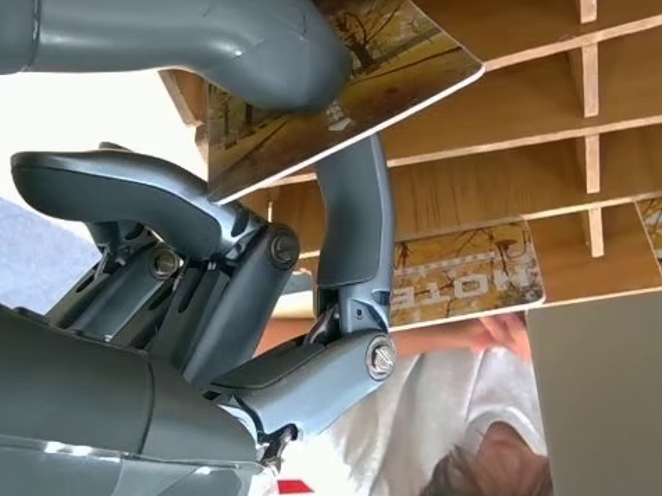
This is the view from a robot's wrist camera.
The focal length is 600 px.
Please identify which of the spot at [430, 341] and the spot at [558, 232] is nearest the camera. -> The spot at [558, 232], it seems.
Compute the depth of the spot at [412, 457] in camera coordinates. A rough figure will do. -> I'd say 62 centimetres.
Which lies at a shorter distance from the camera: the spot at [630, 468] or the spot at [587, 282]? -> The nearer one is the spot at [587, 282].
